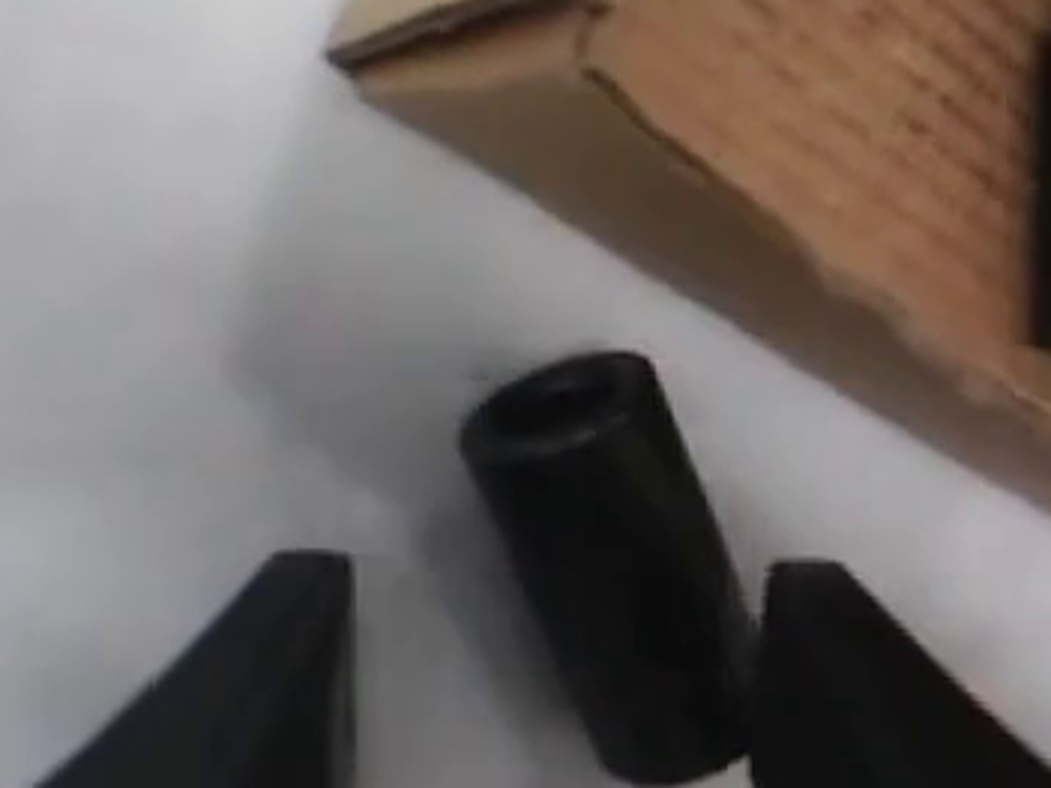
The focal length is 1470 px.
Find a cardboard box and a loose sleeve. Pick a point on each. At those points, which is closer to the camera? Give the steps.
Cardboard box: at (567, 34), depth ≈ 9.1 cm
Loose sleeve: at (612, 558), depth ≈ 11.7 cm
Depths: 9.1 < 11.7
Answer: cardboard box
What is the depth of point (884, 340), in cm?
12.2
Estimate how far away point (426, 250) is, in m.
0.129
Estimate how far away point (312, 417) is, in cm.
12.4
